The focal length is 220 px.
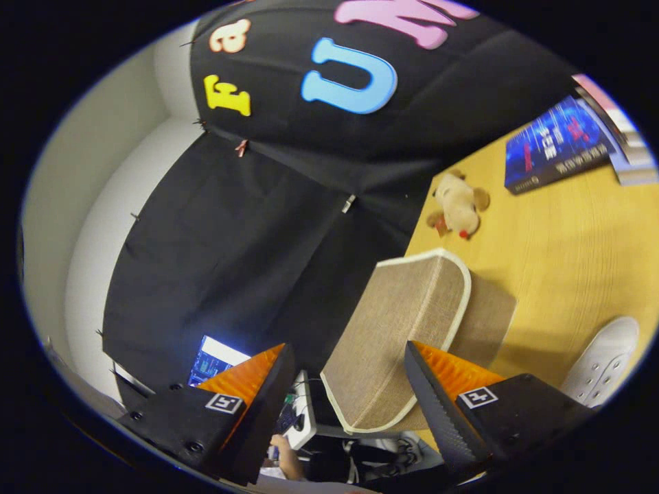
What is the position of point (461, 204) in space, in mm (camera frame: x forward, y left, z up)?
(433, -291, 112)

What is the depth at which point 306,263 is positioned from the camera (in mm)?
1092

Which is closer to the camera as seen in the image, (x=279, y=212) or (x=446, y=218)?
(x=446, y=218)

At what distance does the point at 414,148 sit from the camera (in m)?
0.735

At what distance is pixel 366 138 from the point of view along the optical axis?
0.801 metres

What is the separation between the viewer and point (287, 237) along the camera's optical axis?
1116 mm

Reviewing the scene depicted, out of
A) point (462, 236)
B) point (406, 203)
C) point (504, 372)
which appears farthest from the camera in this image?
point (406, 203)

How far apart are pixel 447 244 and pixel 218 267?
39.99 inches

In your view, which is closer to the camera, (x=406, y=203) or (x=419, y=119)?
(x=419, y=119)

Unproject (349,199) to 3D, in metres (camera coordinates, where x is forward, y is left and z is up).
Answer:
(1.176, -0.105, 0.293)

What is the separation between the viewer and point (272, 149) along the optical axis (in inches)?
45.62

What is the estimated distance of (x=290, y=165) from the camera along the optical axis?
1188 millimetres

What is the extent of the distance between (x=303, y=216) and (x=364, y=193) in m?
0.350

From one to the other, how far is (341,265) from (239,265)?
507mm

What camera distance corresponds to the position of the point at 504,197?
361 millimetres

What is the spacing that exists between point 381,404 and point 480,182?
599 mm

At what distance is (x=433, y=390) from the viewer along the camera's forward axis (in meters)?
0.074

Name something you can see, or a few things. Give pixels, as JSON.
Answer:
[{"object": "worktop", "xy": [577, 261]}, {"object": "storage box", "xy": [399, 329]}]
